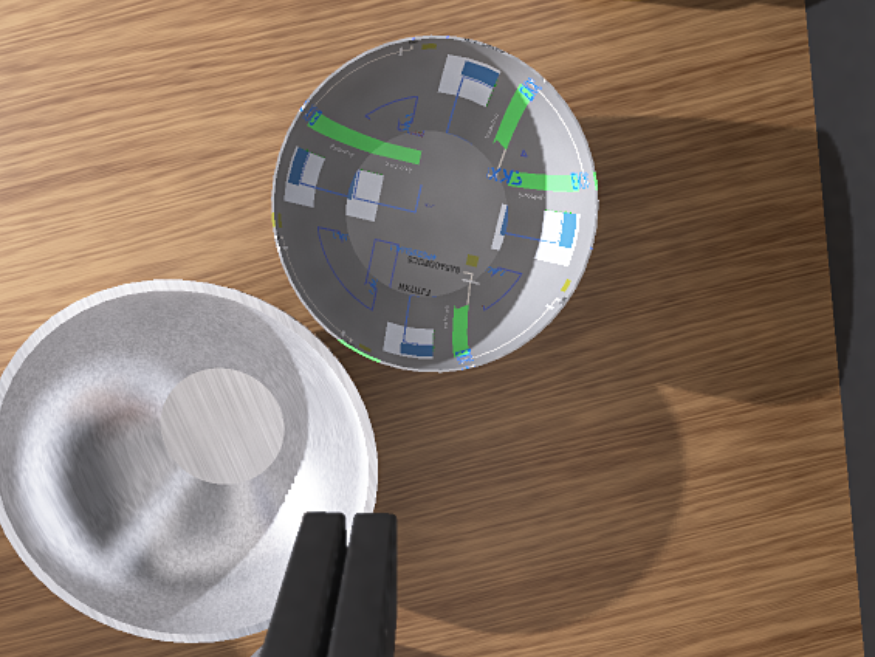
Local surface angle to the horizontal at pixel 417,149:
0 degrees
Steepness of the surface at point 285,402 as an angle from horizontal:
35 degrees
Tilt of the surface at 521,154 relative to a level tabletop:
58 degrees
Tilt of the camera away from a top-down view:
11 degrees
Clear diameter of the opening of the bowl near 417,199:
13.4 cm
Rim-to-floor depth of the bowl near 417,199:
6.6 cm
